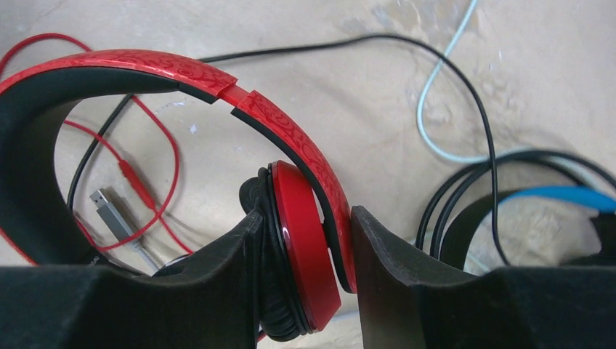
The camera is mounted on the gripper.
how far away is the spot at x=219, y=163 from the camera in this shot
254 millimeters
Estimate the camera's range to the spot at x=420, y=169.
274 millimeters
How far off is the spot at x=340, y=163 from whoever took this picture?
265 millimeters
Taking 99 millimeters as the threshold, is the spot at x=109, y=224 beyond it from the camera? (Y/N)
Y
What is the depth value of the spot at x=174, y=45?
237 millimeters
